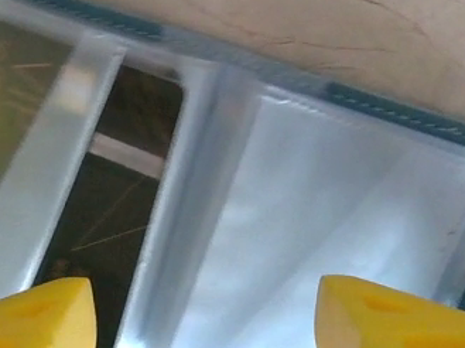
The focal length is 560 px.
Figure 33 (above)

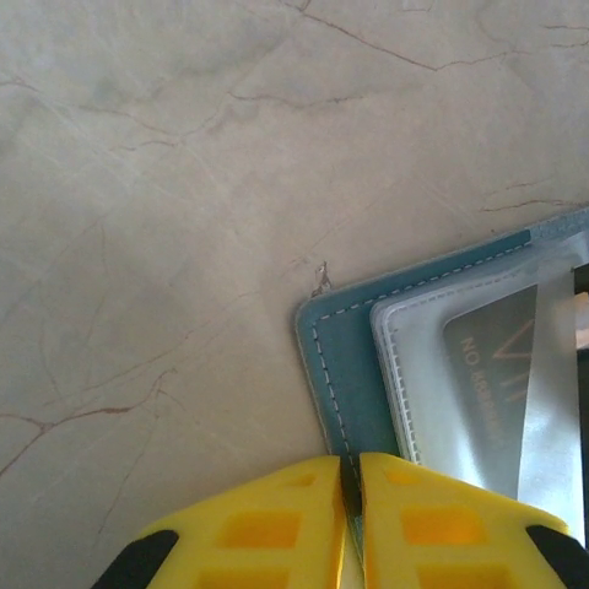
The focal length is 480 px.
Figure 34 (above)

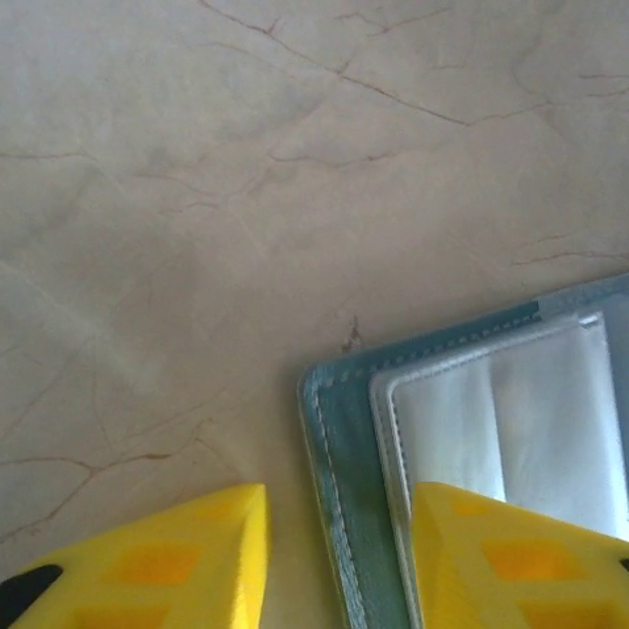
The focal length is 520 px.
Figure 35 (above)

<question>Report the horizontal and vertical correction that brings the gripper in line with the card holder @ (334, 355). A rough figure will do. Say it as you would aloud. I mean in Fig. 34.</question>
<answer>zero centimetres to the left; two centimetres up</answer>
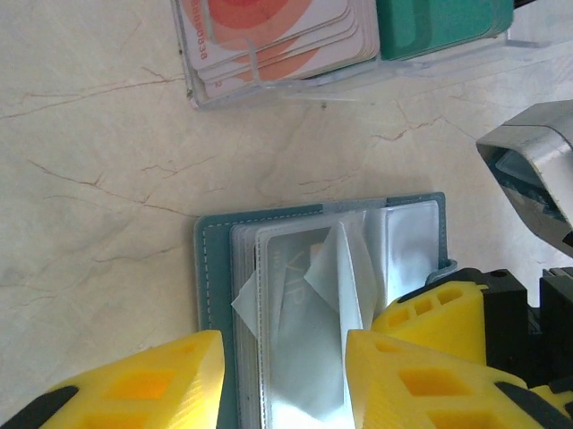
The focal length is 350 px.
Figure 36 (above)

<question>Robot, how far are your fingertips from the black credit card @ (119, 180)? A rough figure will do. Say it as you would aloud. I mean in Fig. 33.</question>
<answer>six centimetres</answer>
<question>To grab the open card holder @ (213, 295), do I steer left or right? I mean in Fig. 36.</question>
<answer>left</answer>
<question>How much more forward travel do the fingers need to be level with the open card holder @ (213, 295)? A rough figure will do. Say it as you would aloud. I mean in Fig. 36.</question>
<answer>three centimetres</answer>
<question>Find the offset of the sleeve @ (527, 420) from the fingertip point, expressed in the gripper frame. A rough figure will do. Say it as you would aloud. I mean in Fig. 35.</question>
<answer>four centimetres to the right; one centimetre up; two centimetres forward</answer>
